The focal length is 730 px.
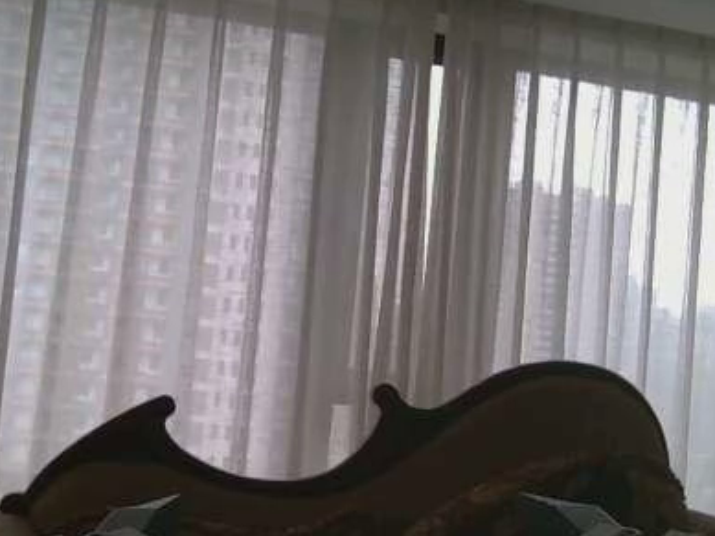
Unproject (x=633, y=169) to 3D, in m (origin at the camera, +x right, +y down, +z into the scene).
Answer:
(0.977, -0.345, 2.680)

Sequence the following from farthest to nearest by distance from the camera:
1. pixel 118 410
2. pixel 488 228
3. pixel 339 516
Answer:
pixel 488 228 → pixel 118 410 → pixel 339 516

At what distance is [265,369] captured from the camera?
2.269 m

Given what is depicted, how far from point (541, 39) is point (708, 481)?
66.04 inches

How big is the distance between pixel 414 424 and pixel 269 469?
0.653 meters

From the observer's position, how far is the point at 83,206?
7.249 ft

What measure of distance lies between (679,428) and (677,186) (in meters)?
0.869

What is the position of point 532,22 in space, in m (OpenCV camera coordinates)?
(0.605, -0.854, 2.665)

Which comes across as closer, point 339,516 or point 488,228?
point 339,516

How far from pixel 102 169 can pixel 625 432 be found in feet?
5.526

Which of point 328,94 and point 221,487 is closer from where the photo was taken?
point 221,487

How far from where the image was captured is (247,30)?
240.4 cm

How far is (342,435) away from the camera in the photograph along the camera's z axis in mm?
2299

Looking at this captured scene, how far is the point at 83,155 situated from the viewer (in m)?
2.231

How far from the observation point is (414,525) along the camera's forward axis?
5.039 feet

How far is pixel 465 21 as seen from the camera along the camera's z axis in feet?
8.558

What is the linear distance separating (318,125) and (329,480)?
47.50 inches

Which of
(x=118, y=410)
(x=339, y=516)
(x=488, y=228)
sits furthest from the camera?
(x=488, y=228)

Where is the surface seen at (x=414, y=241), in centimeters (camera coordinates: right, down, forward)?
(18.5, -8.6, 245.2)

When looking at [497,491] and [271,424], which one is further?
[271,424]

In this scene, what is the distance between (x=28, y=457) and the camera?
2067 mm

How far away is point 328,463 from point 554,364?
0.804 meters

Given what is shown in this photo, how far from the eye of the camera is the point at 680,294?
264.8cm
